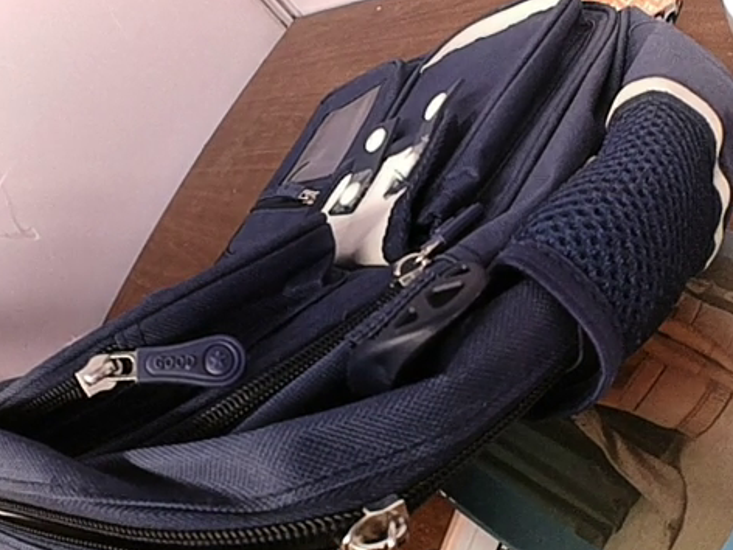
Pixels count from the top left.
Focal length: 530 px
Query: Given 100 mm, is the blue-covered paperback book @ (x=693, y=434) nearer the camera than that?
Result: no
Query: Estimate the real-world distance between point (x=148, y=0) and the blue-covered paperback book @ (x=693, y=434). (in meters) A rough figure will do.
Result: 0.80 m
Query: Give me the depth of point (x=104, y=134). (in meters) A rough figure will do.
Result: 0.65 m
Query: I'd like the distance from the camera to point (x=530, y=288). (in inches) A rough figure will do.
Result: 4 in
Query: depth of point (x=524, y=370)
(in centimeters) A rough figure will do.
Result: 11 cm
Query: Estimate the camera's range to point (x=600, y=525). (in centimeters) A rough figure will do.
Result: 16 cm
